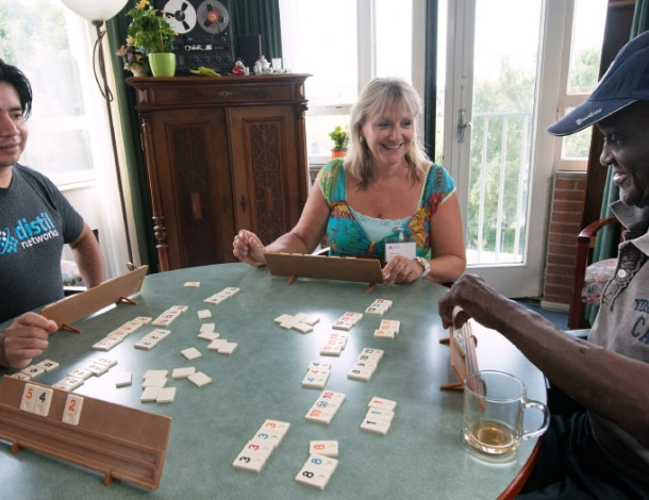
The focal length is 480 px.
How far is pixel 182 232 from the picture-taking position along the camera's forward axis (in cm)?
313

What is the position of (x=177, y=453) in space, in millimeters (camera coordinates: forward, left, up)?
(833, 257, -355)

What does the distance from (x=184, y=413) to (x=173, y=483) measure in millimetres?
192

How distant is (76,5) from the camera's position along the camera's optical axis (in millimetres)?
2568

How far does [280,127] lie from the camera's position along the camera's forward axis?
9.95ft

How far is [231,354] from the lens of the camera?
3.86 feet

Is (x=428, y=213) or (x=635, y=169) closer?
(x=635, y=169)

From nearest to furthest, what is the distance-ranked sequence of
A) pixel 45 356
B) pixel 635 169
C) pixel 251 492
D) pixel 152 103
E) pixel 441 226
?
pixel 251 492 → pixel 635 169 → pixel 45 356 → pixel 441 226 → pixel 152 103

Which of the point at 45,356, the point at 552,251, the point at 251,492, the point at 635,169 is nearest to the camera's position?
the point at 251,492

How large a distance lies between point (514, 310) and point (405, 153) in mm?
1260

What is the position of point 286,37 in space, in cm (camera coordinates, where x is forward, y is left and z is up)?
(340, 27, 151)

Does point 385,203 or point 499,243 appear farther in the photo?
point 499,243

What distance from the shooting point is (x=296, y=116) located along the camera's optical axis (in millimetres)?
3033

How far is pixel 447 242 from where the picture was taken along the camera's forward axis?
1.93m

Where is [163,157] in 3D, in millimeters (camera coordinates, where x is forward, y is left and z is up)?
(2953, 994, 568)

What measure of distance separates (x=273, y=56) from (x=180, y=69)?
27.0 inches

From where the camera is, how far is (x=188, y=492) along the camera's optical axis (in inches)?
29.6

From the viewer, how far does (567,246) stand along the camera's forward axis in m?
3.32

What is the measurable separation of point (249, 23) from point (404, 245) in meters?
2.24

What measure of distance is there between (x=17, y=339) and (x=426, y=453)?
94 cm

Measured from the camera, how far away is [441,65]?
3281 millimetres

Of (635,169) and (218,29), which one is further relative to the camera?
(218,29)

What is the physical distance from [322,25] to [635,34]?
6.36ft
